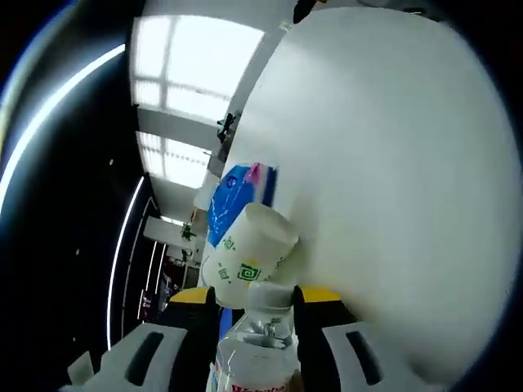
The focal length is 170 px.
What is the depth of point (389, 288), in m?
0.063
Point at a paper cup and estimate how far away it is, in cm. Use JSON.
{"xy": [260, 237], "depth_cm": 13.8}
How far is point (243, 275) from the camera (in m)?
0.137
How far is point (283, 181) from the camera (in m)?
0.223
